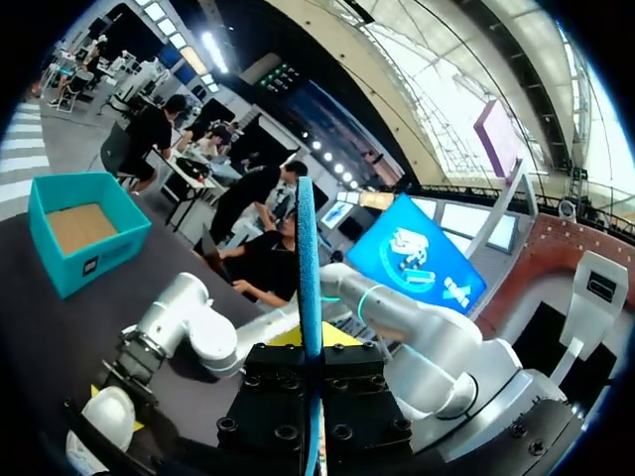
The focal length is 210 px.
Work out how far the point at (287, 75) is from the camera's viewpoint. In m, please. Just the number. 4.3
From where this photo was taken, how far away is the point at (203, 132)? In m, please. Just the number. 2.9
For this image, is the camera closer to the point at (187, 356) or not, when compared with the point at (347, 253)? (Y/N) Y
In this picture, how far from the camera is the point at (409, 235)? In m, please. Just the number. 1.4
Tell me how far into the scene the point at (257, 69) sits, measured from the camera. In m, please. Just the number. 4.1
